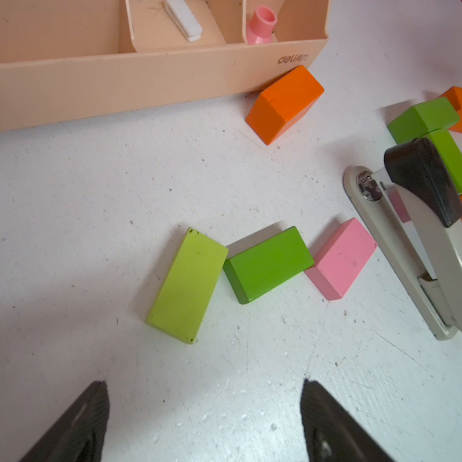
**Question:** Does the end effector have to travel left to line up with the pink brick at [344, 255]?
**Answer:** No

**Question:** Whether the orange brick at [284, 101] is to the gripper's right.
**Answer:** Yes

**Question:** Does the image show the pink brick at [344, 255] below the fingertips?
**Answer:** No.

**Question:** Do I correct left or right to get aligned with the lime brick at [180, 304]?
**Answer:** It's left for the lime brick at [180, 304].

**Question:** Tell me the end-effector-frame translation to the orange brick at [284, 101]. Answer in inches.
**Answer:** It's 2.5 in right, 3.3 in up and 6.7 in forward.

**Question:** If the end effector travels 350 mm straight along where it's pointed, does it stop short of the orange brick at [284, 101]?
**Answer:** No

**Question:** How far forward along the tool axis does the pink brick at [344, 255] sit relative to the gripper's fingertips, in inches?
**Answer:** About 4.5 in along the axis.

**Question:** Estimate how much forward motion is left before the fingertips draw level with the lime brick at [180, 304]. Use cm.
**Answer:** 6.4 cm ahead.

